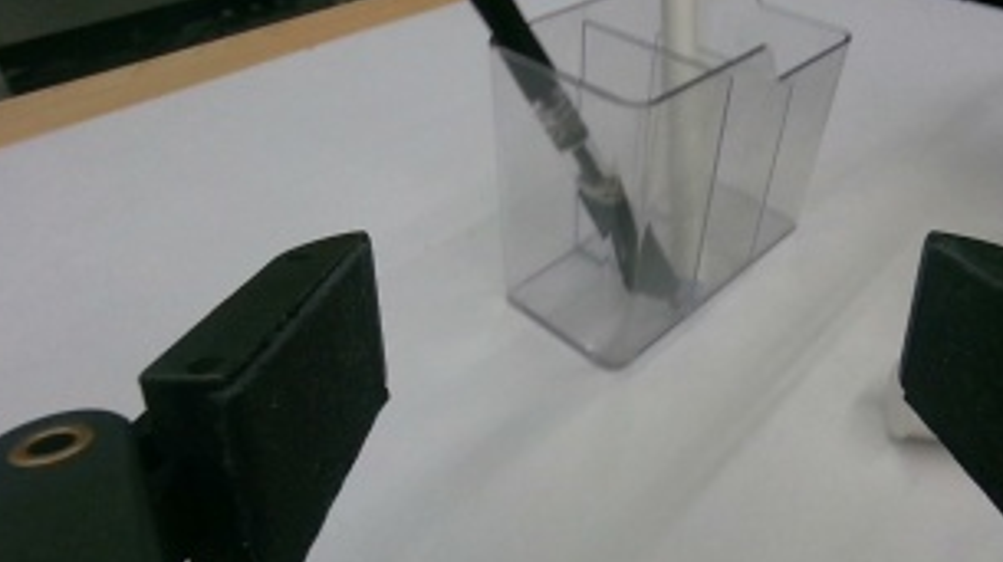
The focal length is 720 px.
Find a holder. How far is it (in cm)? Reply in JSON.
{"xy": [705, 116], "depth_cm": 20.7}
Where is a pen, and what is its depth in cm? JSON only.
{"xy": [646, 271], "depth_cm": 22.9}
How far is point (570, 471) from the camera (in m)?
0.222
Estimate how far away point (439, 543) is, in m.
0.202
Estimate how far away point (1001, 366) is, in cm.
8.7
